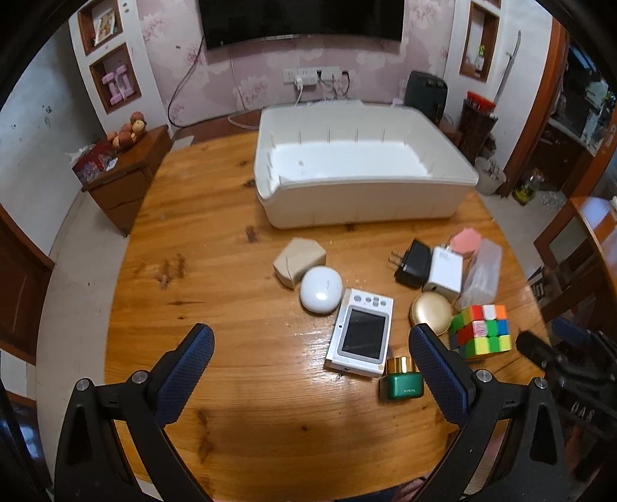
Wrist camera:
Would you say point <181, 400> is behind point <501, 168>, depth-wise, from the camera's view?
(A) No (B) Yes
(A) No
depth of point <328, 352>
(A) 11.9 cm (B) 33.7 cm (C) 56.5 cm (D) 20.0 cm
(D) 20.0 cm
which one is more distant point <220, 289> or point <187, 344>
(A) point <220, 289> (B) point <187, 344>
(A) point <220, 289>
